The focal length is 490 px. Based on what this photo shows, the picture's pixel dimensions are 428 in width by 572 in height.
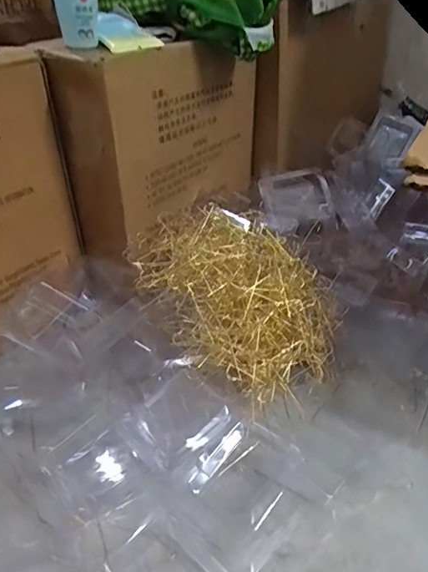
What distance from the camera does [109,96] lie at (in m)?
0.477

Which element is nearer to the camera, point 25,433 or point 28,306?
point 25,433

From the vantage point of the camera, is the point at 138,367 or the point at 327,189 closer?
the point at 138,367

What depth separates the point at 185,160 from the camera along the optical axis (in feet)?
1.975

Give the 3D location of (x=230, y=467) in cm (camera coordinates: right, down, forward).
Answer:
(1.4, 15.1, 39.9)

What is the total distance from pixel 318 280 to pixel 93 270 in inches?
10.16

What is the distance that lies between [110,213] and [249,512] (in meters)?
0.338

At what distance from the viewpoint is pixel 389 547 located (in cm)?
34.0

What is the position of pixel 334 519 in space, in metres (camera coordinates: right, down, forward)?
(0.092, 0.179, 0.359)

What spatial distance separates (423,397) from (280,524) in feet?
0.670

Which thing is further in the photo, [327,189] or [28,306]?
[327,189]

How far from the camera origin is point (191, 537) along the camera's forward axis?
0.351 meters

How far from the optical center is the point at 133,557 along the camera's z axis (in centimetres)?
34.1

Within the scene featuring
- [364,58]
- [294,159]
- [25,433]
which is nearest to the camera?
[25,433]

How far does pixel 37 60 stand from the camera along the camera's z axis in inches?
19.14

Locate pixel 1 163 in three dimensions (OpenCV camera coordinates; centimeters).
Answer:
(-19.7, -11.3, 47.8)

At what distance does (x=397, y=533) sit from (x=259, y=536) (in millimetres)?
105

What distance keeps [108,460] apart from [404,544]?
0.238 m

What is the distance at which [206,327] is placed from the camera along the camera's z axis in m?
0.436

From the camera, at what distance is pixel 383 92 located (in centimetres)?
91.2

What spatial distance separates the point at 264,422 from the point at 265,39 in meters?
0.414

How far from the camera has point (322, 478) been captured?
0.387 m

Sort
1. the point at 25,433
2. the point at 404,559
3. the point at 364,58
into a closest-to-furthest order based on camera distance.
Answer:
the point at 404,559, the point at 25,433, the point at 364,58
